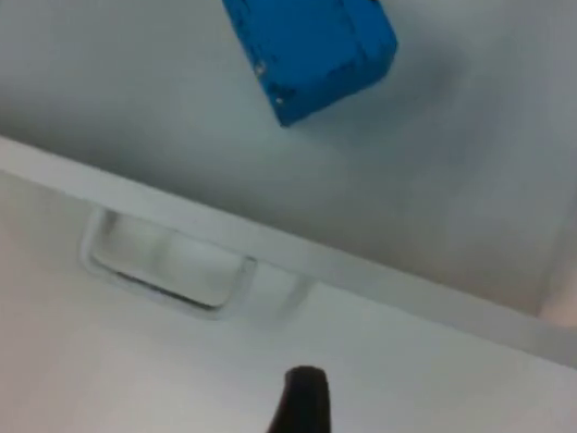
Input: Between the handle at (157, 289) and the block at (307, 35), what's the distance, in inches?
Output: about 4.7 inches
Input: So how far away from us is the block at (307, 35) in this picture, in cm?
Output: about 23.8 centimetres
